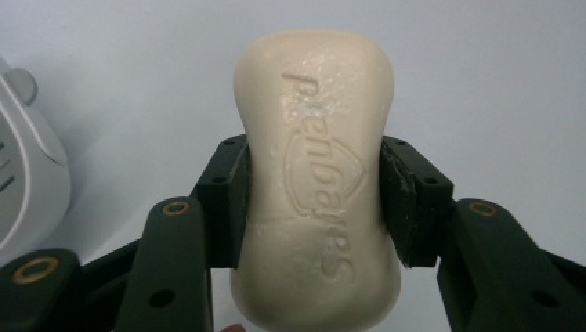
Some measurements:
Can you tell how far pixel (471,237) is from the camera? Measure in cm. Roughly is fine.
roughly 6 cm

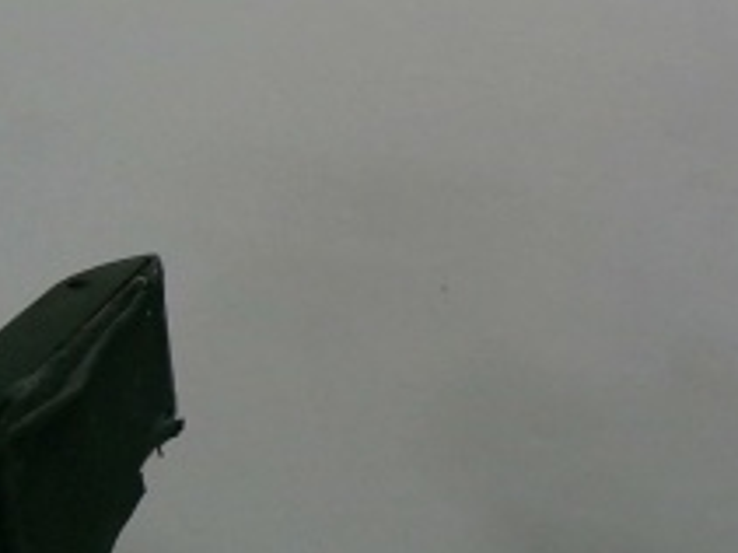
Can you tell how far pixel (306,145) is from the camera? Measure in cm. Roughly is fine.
roughly 20 cm

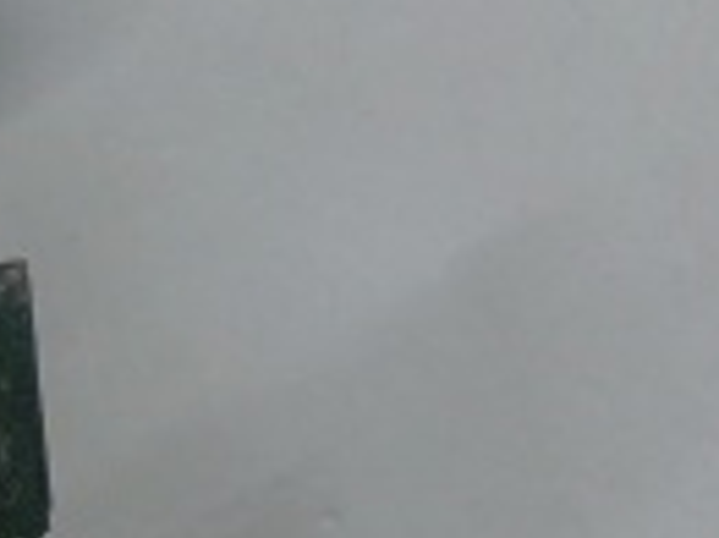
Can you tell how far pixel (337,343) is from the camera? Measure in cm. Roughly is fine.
roughly 16 cm

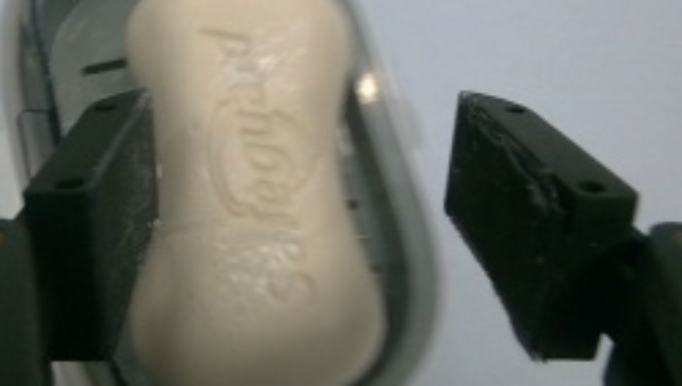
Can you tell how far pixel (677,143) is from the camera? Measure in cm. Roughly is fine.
roughly 21 cm

